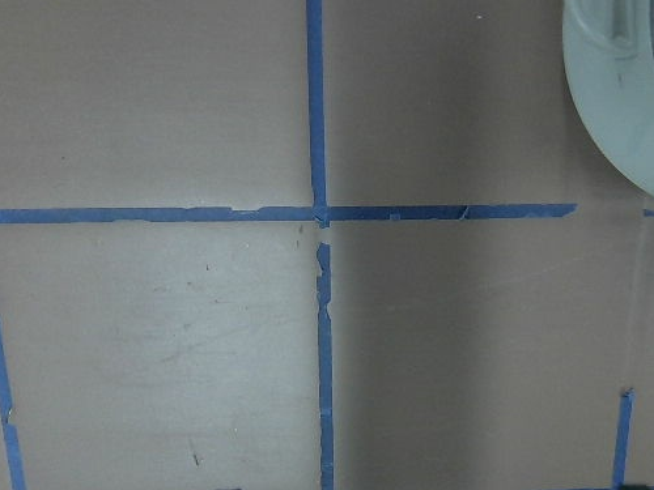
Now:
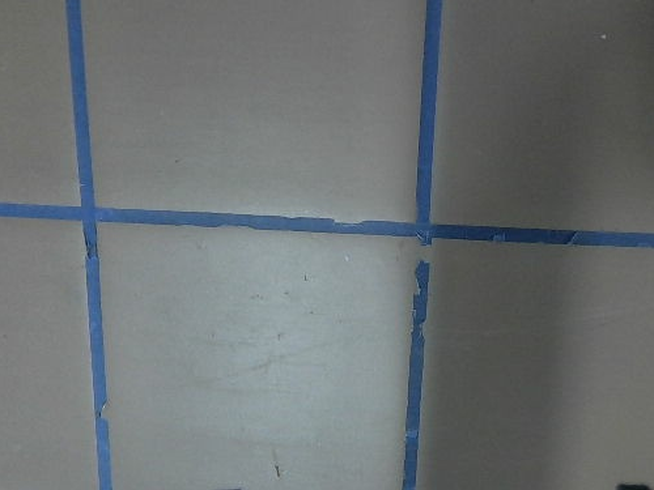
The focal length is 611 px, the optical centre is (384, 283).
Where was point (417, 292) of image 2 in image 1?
[320, 273]
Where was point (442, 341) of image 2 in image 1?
[348, 320]
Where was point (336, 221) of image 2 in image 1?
[233, 209]
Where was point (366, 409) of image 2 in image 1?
[280, 392]
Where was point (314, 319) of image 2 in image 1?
[220, 307]
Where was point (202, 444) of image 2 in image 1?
[116, 441]
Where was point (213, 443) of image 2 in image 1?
[128, 438]
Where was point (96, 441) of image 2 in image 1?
[5, 447]
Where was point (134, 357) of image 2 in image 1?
[37, 359]
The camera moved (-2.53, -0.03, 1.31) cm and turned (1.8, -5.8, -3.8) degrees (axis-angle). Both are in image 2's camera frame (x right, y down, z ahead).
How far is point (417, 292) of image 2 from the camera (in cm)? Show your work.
Match in image 1: (320, 273)
Lens distortion: small
Without the rotation = (320, 273) rotated by (-1.8, 5.8, 3.8) degrees = (382, 290)
Shift in x = 382 - 417 = -35 px
Pixels from centre = 382 - 384 = -2 px
Depth = (focal length * move right - pixels from centre * move ahead) / shift = (611 * (-2.53) - (-2) * 1.31) / (-35) = (-1545.83 - (-2.62)) / (-35) = -1543.21 / (-35) = 44.1 cm
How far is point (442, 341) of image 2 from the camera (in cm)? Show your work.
Match in image 1: (348, 320)
Lens distortion: small
Without the rotation = (348, 320) rotated by (-1.8, 5.8, 3.8) degrees = (407, 339)
Shift in x = 407 - 442 = -35 px
Pixels from centre = 407 - 384 = 23 px
Depth = (focal length * move right - pixels from centre * move ahead) / shift = (611 * (-2.53) - 23 * 1.31) / (-35) = (-1545.83 - 30.13) / (-35) = -1575.96 / (-35) = 45.0 cm
